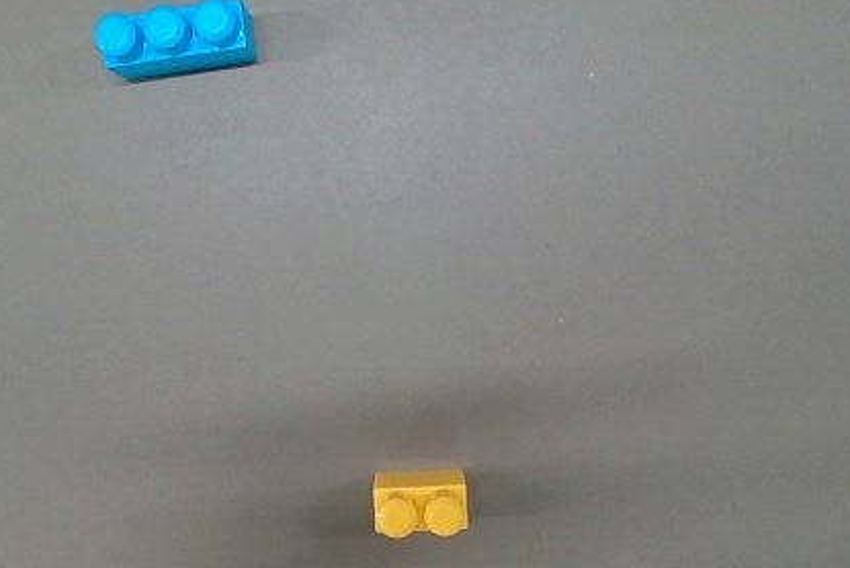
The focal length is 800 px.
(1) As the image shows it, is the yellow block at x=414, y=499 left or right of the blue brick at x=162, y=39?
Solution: right
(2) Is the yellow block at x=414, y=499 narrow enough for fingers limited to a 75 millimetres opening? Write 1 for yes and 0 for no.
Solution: 1
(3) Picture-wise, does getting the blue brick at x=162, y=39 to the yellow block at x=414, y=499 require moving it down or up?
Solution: down
